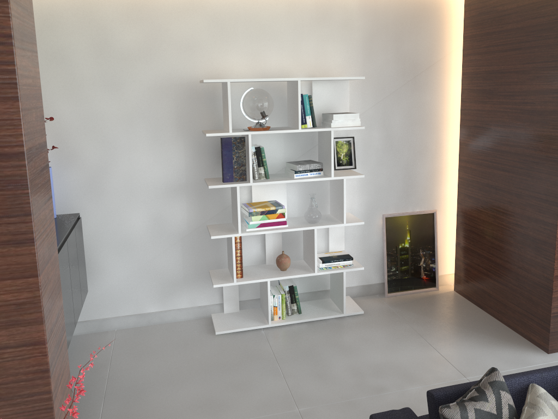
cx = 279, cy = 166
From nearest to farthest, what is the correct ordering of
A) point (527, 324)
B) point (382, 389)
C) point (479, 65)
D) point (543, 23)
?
point (382, 389) → point (543, 23) → point (527, 324) → point (479, 65)

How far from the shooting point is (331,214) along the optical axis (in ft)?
12.6

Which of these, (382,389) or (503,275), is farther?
(503,275)

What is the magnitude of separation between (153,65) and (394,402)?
8.65 ft

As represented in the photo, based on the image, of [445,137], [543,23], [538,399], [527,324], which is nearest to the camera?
[538,399]

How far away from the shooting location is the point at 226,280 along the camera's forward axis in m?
3.50

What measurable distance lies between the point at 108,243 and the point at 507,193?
9.47 ft

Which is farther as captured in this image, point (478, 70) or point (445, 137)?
point (445, 137)

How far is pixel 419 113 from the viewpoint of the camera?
12.9 ft

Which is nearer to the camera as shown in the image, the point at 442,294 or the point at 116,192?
the point at 116,192

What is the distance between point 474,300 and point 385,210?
1.00 meters

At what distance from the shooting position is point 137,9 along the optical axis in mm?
3307

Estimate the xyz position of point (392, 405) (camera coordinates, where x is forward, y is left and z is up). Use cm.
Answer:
(267, -63, -133)

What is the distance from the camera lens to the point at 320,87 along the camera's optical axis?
12.0ft

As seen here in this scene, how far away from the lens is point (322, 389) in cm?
282

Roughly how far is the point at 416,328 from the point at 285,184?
1424mm

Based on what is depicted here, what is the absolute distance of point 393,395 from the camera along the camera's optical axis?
2760 mm

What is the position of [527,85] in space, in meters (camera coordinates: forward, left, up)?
(3.17, -1.64, 0.53)

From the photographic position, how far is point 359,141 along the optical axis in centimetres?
385

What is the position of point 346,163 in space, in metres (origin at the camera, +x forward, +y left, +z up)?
(3.80, -0.53, 0.02)

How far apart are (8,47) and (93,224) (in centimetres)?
314

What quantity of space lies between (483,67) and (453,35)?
47cm

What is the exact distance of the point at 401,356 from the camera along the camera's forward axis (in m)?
3.15
